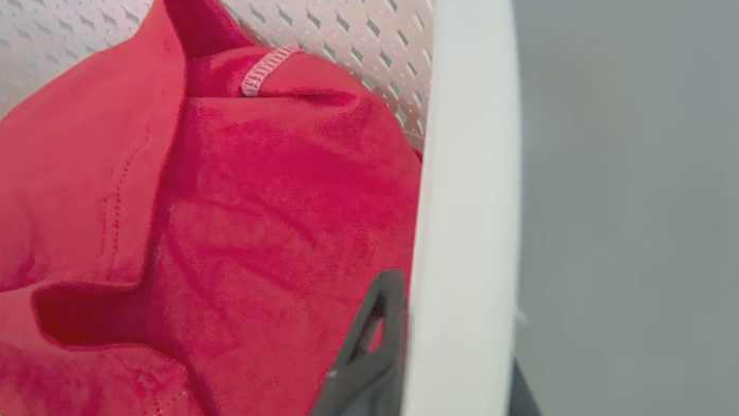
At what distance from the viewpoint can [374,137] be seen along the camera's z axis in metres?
0.163

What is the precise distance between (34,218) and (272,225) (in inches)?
2.68

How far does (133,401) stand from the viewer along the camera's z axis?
5.63 inches

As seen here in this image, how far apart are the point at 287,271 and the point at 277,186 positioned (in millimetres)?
27

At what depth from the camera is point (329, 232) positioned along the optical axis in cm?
15.9

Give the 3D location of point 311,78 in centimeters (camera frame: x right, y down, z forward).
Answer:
(-1.9, -4.2, 17.5)

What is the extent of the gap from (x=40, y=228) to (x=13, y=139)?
0.148 feet

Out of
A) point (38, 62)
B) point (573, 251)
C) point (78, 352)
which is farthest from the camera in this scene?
point (573, 251)

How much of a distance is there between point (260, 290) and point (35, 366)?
0.061 metres

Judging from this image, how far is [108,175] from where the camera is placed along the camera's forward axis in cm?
16.1

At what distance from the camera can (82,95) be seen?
18.3cm

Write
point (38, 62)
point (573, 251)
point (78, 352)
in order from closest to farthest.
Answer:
point (78, 352), point (38, 62), point (573, 251)

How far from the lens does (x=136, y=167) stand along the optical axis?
161 mm

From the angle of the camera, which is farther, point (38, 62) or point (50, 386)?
point (38, 62)

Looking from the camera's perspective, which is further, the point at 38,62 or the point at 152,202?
the point at 38,62

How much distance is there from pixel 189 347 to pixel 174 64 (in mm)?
91

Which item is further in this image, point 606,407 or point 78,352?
point 606,407

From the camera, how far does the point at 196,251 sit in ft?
0.525

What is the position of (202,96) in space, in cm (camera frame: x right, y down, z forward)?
(-5.5, -3.7, 18.0)

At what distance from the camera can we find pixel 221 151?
16.7 centimetres

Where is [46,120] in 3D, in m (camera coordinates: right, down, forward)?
(-0.106, -0.029, 0.182)

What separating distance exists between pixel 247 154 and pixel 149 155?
0.028 meters

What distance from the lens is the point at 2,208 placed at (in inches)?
6.37
